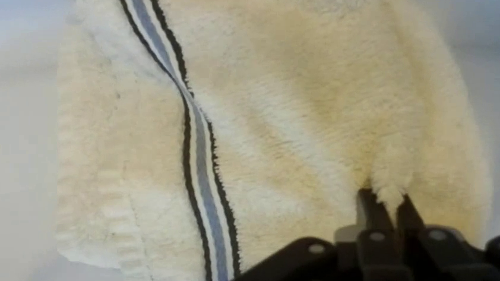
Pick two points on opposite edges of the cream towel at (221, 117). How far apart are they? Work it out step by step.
Physical size ≈ 18.3 cm
Opposite edges: (58, 155), (456, 65)
Apparent size = sqrt((456 - 58)^2 + (155 - 65)^2) = 408 px
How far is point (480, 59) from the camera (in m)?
0.198
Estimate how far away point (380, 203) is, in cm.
15.4
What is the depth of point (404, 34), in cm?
18.4
